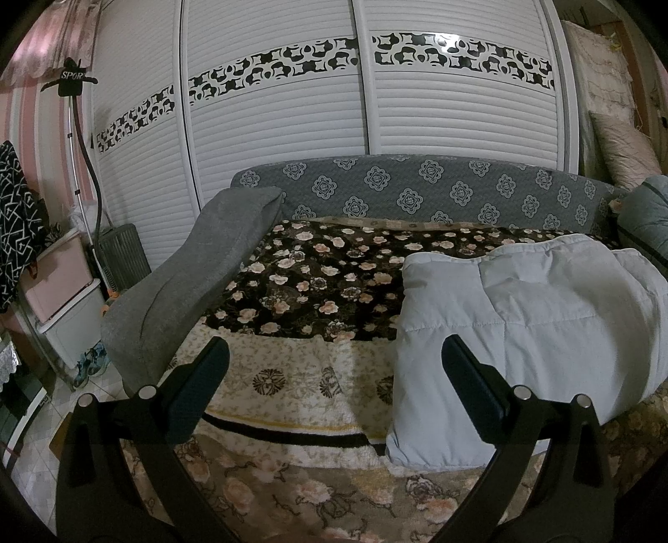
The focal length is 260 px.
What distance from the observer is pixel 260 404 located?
0.966 ft

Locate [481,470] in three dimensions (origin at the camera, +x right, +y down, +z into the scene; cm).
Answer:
(16.2, 21.5, 19.3)

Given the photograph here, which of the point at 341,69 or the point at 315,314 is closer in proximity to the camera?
the point at 315,314

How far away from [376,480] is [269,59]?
4.179 ft

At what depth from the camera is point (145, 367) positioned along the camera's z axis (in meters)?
0.316

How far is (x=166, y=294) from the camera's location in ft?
1.320

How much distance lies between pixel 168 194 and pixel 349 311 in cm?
109.0

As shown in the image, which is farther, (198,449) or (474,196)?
(474,196)

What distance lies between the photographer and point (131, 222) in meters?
1.076

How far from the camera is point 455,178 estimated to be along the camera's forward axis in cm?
73.3

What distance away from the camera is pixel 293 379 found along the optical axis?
13.07 inches

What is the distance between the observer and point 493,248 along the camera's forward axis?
623mm

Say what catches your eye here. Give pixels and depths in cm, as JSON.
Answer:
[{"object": "dark floral blanket", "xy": [317, 276], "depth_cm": 53.8}, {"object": "sofa bed", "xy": [418, 196], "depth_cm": 76.1}, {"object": "cream patterned throw", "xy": [284, 376], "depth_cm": 33.7}, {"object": "white quilted garment", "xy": [522, 334], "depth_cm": 19.4}, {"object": "grey cushion", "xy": [188, 284], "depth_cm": 42.5}]

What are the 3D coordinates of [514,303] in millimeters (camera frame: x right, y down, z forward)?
(184, 29, 221)

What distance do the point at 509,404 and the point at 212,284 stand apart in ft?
1.580

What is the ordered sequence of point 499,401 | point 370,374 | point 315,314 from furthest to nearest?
point 315,314
point 370,374
point 499,401

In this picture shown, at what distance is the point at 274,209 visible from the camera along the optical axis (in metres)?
0.694

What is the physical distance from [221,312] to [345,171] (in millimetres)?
560
